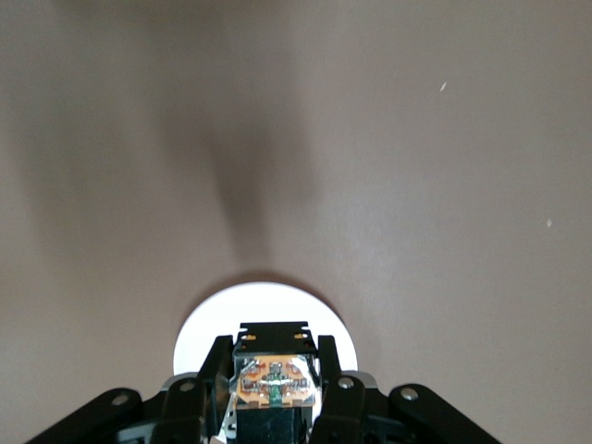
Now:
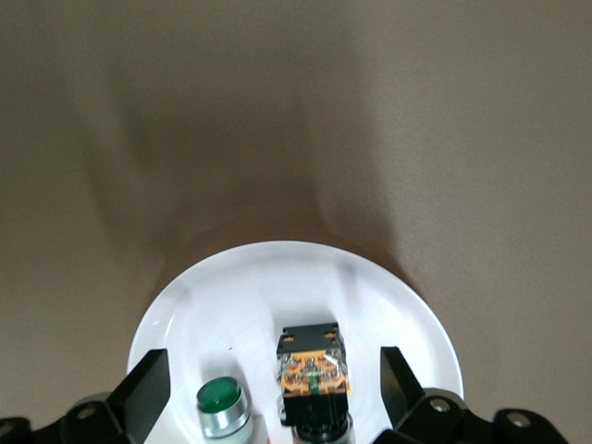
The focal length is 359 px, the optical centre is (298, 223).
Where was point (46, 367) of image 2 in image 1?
[120, 354]
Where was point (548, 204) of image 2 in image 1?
[401, 264]
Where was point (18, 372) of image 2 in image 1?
[102, 357]
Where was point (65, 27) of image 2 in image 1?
[148, 167]
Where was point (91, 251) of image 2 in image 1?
[153, 285]
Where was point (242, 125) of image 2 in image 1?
[242, 220]
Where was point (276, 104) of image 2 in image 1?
[260, 210]
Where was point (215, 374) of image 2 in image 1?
hidden
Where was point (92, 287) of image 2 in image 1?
[152, 306]
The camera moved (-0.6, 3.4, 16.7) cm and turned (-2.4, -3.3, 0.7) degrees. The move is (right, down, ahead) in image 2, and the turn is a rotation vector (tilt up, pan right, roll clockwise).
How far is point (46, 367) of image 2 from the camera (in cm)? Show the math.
Same point in image 1: (120, 354)
Lens distortion: small
Corrected for the turn = (120, 354) rotated by (2.4, 3.3, -0.7) degrees = (149, 336)
Parallax in x = 149 − 46 = 103 px
Pixels from centre = 149 − 298 = -149 px
Depth = (focal length × move right − pixels from centre × move ahead) ÷ parallax = (359 × (-0.6) − (-149) × 16.7) ÷ 103 = (-215.4 − (-2488.3)) ÷ 103 = 2272.9 ÷ 103 = 22.1 cm
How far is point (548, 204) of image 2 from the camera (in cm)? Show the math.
Same point in image 1: (401, 264)
Lens distortion: small
Corrected for the turn = (401, 264) rotated by (2.4, 3.3, -0.7) degrees = (424, 248)
Parallax in x = 424 − 548 = -124 px
Pixels from centre = 424 − 298 = 126 px
Depth = (focal length × move right − pixels from centre × move ahead) ÷ parallax = (359 × (-0.6) − 126 × 16.7) ÷ (-124) = (-215.4 − 2104.2) ÷ (-124) = -2319.6 ÷ (-124) = 18.7 cm
